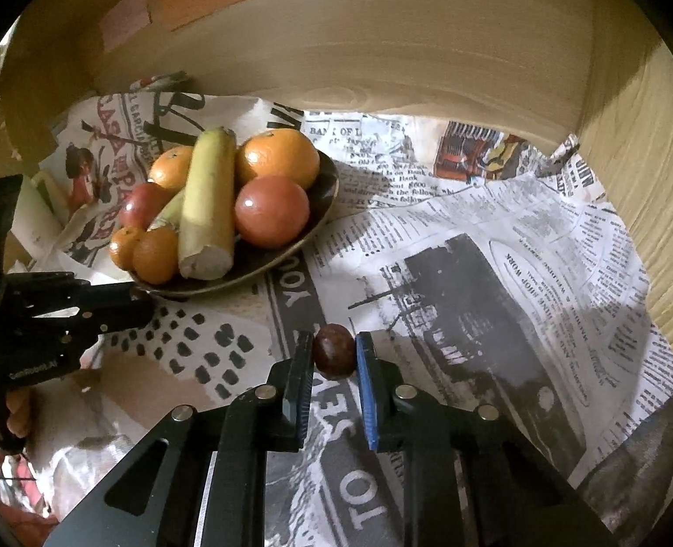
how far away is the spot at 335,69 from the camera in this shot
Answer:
24.1 centimeters
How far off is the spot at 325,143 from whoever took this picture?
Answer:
29.3 centimeters
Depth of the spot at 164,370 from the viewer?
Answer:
13.0 centimeters
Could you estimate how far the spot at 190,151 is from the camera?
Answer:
20.6 centimeters
